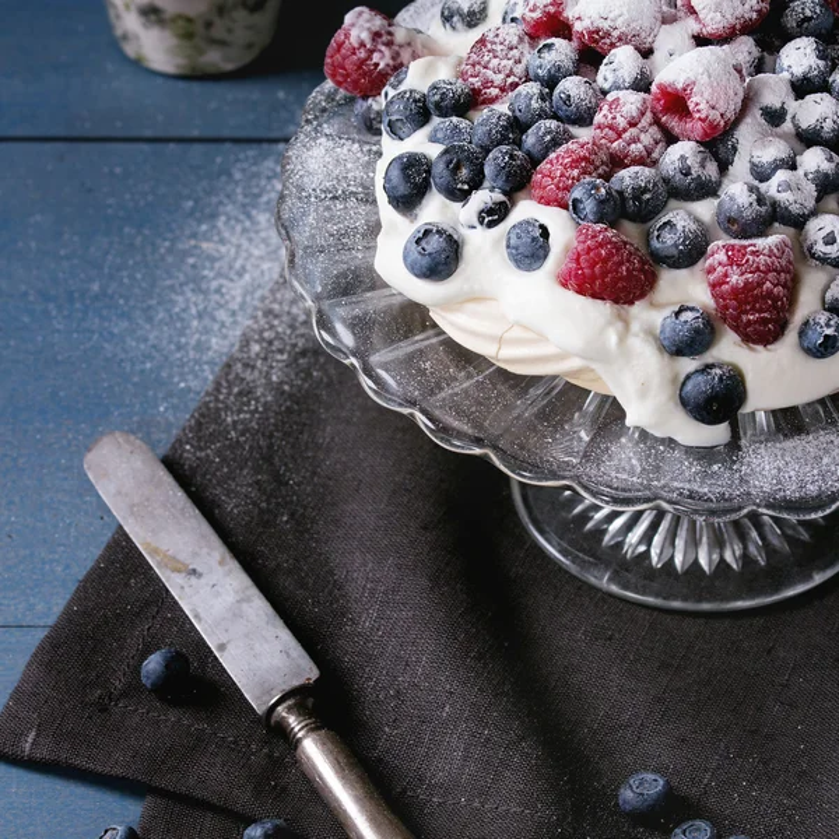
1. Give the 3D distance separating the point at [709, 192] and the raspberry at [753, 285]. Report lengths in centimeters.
about 3.0 cm
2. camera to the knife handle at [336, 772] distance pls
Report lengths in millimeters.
about 478 mm
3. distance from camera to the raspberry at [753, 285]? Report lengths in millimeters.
about 442 mm
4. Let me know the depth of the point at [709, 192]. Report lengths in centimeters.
about 45.9 cm
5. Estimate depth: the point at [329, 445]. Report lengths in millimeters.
about 578 mm
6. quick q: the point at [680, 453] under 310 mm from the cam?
nope
